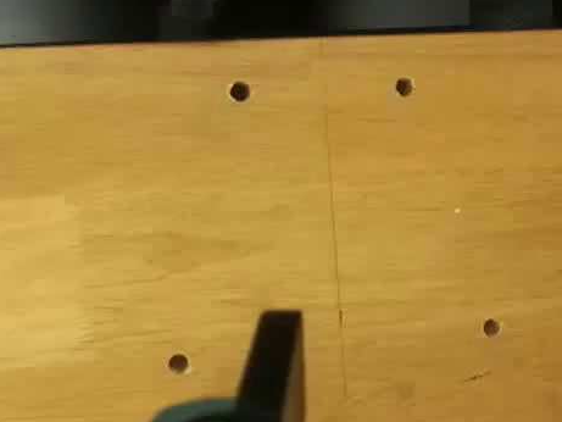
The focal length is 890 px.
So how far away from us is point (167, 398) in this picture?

16.9 inches

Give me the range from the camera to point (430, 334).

17.5 inches

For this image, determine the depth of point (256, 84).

16.9 inches

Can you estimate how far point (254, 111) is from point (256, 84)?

0.5 inches

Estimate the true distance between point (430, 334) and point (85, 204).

7.0 inches

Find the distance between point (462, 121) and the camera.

17.4 inches

